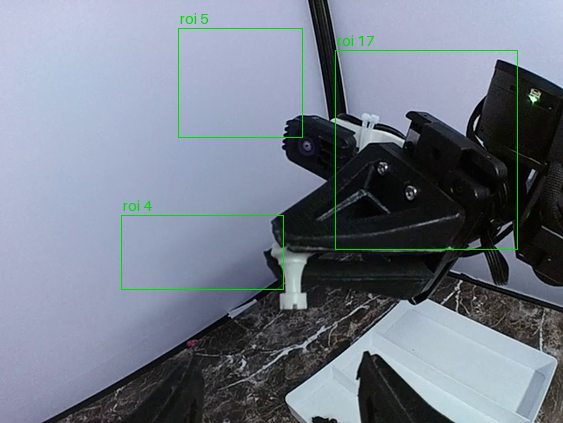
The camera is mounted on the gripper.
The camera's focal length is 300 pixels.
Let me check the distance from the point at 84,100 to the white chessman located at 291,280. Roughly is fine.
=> 38 cm
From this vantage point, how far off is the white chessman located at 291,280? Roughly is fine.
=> 12 cm
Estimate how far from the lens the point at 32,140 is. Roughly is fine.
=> 29 cm
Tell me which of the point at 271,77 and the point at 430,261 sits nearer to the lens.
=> the point at 430,261
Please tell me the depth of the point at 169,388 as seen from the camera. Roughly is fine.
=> 7 cm
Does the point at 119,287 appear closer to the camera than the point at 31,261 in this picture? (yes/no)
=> no
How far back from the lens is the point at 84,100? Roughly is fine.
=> 33 cm
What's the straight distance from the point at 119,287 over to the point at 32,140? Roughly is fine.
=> 25 cm
